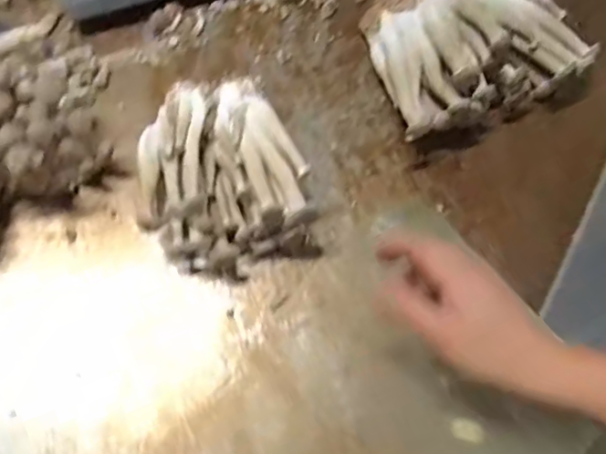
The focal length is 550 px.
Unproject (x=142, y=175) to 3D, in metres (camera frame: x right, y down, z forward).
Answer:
(-0.143, -0.046, 0.477)

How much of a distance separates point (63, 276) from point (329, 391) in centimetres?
27.5

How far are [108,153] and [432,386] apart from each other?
0.37m

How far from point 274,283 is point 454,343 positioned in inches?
7.42

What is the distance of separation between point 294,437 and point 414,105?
322 mm

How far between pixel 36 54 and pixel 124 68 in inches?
3.66

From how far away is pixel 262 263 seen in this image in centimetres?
52.7

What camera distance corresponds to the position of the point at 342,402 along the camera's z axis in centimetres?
48.4

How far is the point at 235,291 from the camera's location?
51.5cm

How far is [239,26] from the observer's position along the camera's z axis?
0.62m

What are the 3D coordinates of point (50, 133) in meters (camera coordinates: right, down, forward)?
(-0.232, -0.086, 0.484)

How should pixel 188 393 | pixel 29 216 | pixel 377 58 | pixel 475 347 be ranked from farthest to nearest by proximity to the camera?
pixel 377 58 > pixel 29 216 > pixel 188 393 > pixel 475 347

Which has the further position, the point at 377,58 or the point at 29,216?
the point at 377,58

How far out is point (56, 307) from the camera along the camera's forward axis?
0.49m

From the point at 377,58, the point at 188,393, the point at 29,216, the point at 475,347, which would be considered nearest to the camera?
the point at 475,347

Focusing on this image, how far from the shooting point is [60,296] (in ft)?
1.64

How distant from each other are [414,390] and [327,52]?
36.2 cm

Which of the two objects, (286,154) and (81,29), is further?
(81,29)

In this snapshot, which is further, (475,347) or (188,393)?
(188,393)

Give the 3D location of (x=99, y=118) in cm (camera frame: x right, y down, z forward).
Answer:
(-21.3, -11.3, 55.9)

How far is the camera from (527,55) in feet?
1.92

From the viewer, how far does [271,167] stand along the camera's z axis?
48.5 cm

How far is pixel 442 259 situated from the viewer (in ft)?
1.33
